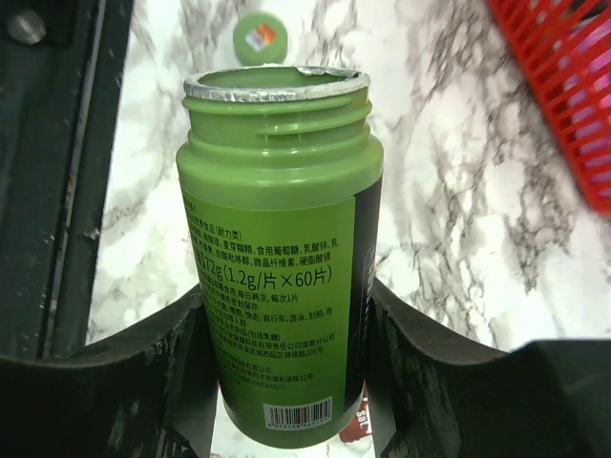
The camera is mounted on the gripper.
point (548,43) distance to camera (inches)	12.5
range to point (404,206) (inches)	13.4
point (584,247) z distance from camera (inches)	13.7
sensor-to-point (506,233) distance (inches)	13.5
nearer to lens (point (418,440) / point (90,248))	point (418,440)
distance camera to point (464,317) (inches)	12.9
